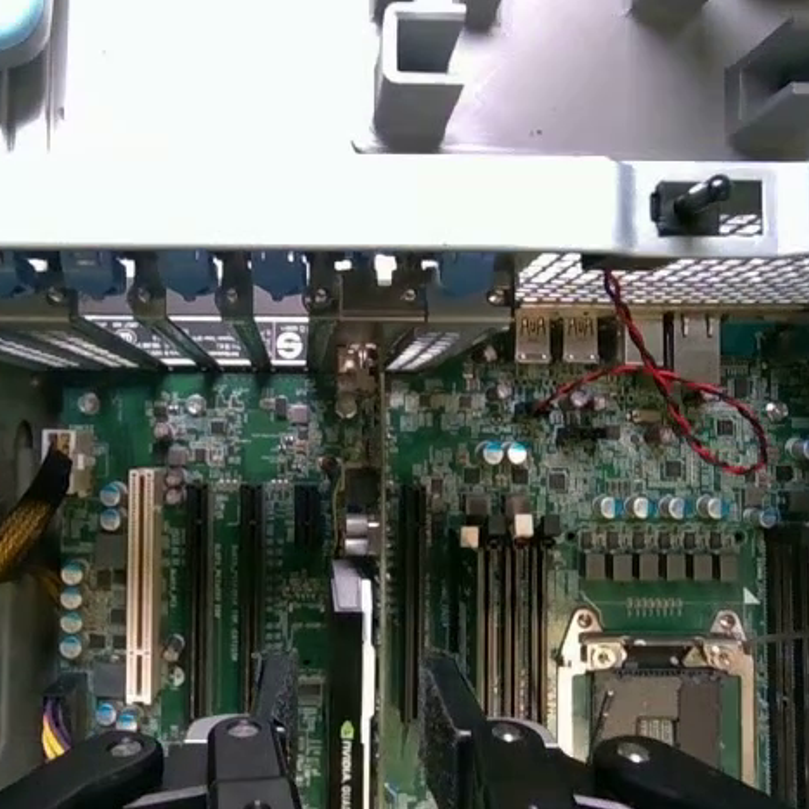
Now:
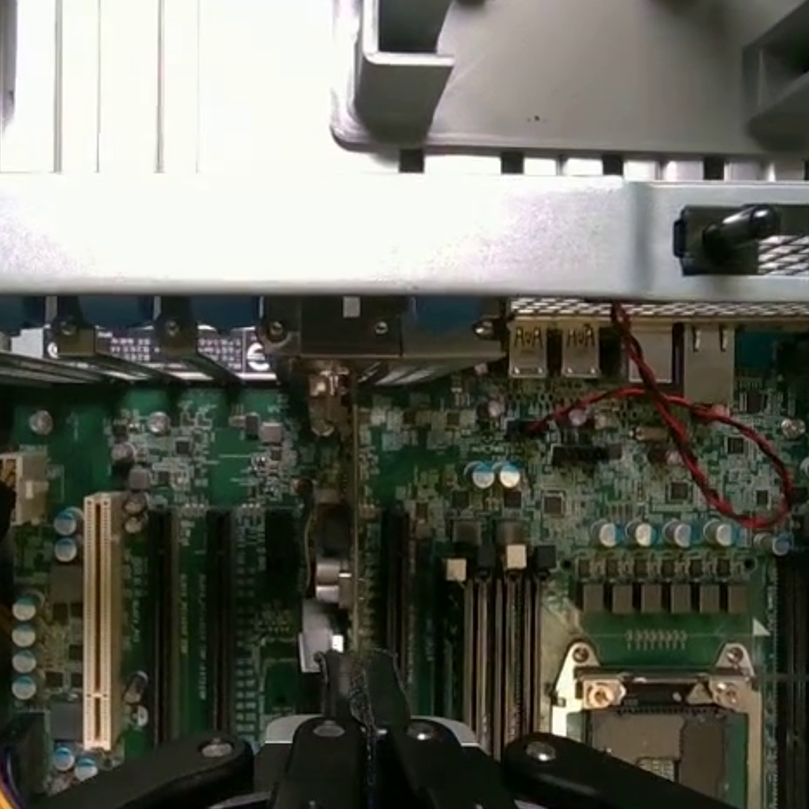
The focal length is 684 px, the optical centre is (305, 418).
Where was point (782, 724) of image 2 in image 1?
[772, 687]
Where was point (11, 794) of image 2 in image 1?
[63, 737]
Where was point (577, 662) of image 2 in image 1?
[581, 628]
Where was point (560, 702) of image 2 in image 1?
[566, 664]
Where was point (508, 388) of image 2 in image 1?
[515, 374]
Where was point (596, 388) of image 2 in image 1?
[595, 371]
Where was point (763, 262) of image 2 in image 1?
[724, 228]
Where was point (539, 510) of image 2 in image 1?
[545, 486]
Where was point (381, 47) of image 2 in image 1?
[399, 68]
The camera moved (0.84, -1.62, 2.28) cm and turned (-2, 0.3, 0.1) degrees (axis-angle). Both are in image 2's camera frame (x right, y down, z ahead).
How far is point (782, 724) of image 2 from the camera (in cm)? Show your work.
In image 1: (772, 687)
Lens distortion: small
Without the rotation = (772, 687) rotated by (2, -0.3, -0.1) degrees = (761, 658)
Parallax in y = 658 − 724 = -66 px
Pixels from centre = 658 − 418 = 240 px
Depth = (focal length × move down − pixels from centre × move ahead) ÷ parallax = (684 × (-1.62) − 240 × 2.28) ÷ (-66) = (-1108.08 − 547.2) ÷ (-66) = -1655.28 ÷ (-66) = 25.1 cm
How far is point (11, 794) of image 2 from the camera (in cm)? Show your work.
In image 1: (63, 737)
Lens distortion: small
Without the rotation = (63, 737) rotated by (2, -0.3, -0.1) degrees = (63, 709)
Parallax in y = 709 − 794 = -85 px
Pixels from centre = 709 − 418 = 291 px
Depth = (focal length × move down − pixels from centre × move ahead) ÷ parallax = (684 × (-1.62) − 291 × 2.28) ÷ (-85) = (-1108.08 − 663.48) ÷ (-85) = -1771.56 ÷ (-85) = 20.8 cm
